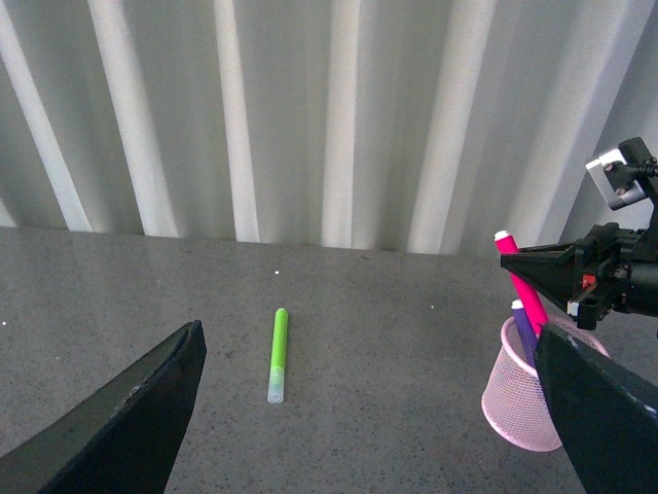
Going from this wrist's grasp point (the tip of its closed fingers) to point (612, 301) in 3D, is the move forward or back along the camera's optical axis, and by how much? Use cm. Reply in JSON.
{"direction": "forward", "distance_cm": 17.6}

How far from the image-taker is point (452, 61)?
52.2cm

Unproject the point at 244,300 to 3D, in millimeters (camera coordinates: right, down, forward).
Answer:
(-114, 63, 553)

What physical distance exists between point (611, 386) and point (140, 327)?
0.514 meters

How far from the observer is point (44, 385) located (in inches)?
16.66

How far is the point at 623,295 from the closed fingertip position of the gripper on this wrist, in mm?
262

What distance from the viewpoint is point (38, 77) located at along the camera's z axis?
1.778ft

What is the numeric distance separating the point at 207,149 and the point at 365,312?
1.161ft

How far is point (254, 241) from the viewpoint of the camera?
0.684 meters

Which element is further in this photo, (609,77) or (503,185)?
(503,185)

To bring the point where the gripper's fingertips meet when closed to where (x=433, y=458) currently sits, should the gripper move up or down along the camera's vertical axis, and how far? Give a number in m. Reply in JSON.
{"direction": "down", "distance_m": 0.165}

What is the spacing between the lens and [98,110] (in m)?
0.613

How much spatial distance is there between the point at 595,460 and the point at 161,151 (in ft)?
2.077

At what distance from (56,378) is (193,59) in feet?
1.436

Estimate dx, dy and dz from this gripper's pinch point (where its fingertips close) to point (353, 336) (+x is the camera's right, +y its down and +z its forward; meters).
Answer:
(0.021, 0.080, 0.401)

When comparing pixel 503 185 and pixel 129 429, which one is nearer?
pixel 129 429

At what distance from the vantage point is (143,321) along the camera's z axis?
1.668 ft

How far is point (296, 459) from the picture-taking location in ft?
1.194

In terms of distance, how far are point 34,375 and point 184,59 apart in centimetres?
43.6

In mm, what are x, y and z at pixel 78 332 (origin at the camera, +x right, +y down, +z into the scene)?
(-301, 96, 490)

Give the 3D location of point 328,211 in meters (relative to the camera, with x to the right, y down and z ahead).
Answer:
(-0.001, -0.066, 0.653)

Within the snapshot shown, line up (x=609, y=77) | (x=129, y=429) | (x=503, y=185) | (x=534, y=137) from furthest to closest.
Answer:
(x=503, y=185) > (x=534, y=137) > (x=609, y=77) > (x=129, y=429)

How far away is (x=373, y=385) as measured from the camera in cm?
43.8

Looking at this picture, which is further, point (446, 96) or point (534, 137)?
point (534, 137)

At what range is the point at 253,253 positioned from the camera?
2.150 feet

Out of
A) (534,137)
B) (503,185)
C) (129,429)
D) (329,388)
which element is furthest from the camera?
(503,185)

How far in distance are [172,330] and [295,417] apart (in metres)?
0.197
